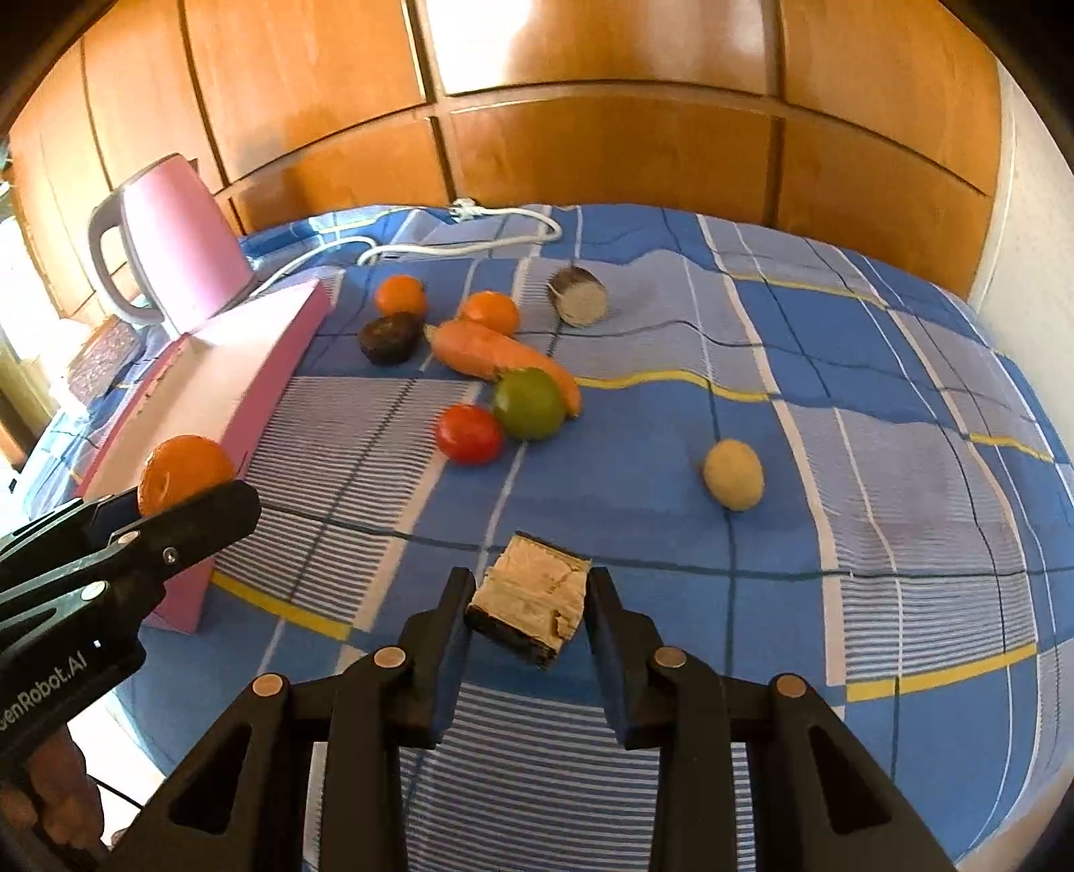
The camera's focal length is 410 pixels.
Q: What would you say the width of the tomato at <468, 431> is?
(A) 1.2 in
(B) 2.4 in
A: A
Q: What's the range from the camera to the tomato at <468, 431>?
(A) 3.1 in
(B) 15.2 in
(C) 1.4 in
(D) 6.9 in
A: D
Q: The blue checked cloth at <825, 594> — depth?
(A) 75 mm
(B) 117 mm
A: B
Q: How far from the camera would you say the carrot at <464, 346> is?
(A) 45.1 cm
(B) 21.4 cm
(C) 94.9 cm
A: B
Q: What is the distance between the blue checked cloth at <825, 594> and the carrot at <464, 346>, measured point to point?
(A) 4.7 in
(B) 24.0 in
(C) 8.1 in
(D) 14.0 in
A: C
